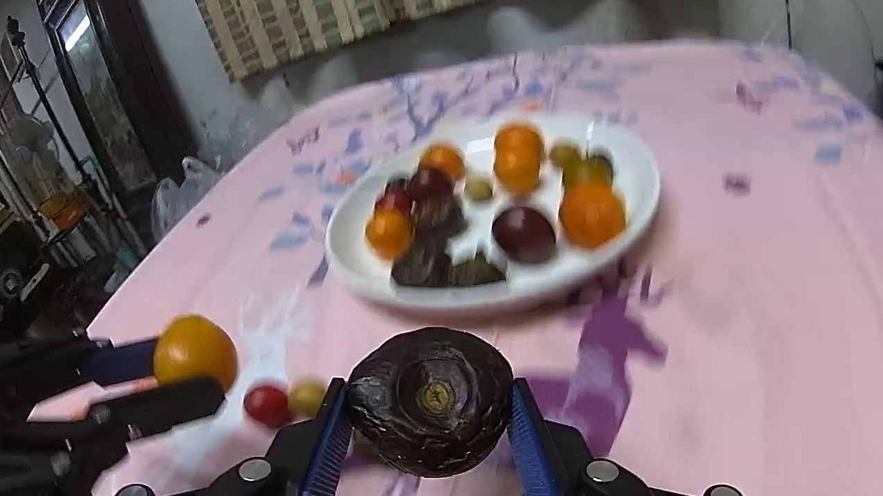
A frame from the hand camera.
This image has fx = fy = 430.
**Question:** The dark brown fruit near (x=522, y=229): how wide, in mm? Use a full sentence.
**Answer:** The dark brown fruit near (x=522, y=229) is roughly 39 millimeters across.

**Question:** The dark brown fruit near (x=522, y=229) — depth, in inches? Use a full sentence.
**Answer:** The camera is separated from the dark brown fruit near (x=522, y=229) by 9.9 inches.

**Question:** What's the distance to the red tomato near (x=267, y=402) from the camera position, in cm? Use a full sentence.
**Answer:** From the viewpoint of this photo, the red tomato near (x=267, y=402) is 23.4 centimeters away.

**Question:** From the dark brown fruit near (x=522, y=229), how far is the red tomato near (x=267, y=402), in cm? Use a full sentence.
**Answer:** Taking depth into account, the dark brown fruit near (x=522, y=229) and the red tomato near (x=267, y=402) are 18.3 centimeters apart.

